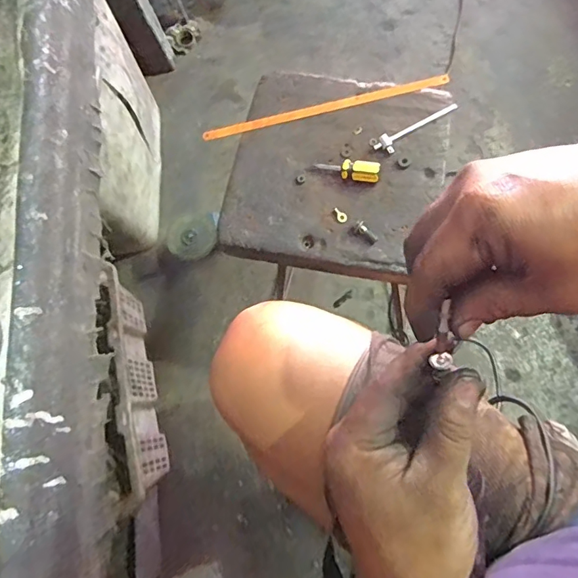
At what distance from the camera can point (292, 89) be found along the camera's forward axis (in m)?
0.581

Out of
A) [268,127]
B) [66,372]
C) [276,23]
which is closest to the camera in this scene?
[66,372]

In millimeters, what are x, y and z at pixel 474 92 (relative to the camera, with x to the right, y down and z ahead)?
(459, -487, 1098)

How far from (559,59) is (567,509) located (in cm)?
109.1

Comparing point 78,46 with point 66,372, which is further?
point 78,46

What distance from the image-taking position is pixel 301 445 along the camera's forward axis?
0.418 metres

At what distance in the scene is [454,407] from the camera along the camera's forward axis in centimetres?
26.8

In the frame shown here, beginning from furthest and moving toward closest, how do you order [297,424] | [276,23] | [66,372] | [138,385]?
[276,23] → [138,385] → [66,372] → [297,424]

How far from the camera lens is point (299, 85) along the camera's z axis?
582mm

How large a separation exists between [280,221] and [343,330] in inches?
6.31

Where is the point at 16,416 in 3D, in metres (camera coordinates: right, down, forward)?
(-0.229, 0.101, 0.459)

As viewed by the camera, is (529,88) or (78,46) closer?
(78,46)

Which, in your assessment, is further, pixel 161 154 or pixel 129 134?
pixel 161 154

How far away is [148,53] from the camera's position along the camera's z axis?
111.7 centimetres

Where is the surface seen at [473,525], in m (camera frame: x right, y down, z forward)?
(0.096, 0.117, 0.270)

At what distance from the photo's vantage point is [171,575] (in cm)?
90.9

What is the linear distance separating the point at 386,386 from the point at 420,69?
1.085 metres

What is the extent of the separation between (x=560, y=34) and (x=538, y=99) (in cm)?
23.1

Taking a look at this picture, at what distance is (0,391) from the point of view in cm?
46.1

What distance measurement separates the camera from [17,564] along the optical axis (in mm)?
439

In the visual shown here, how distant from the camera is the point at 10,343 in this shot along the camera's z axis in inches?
18.50

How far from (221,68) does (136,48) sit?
0.676 ft

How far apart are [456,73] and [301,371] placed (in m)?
1.020
